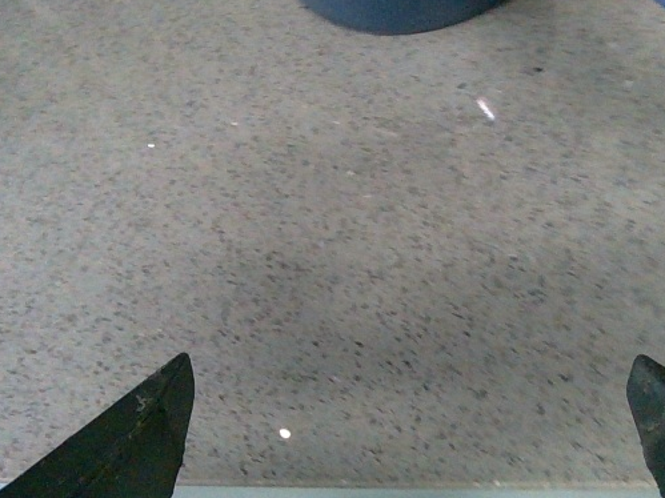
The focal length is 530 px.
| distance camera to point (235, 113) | 29.5 centimetres. |
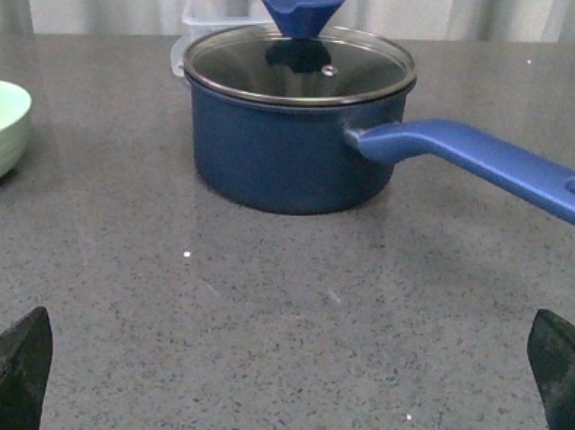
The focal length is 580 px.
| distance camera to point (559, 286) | 37.1 centimetres. |
